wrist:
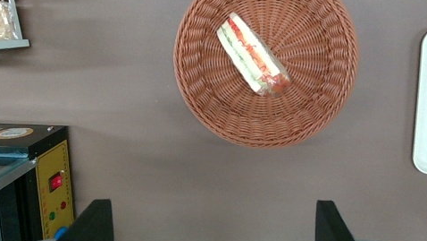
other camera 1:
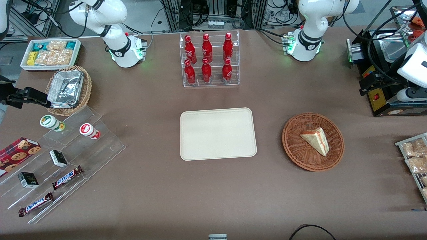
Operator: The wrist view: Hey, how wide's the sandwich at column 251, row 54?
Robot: About 2.1in.
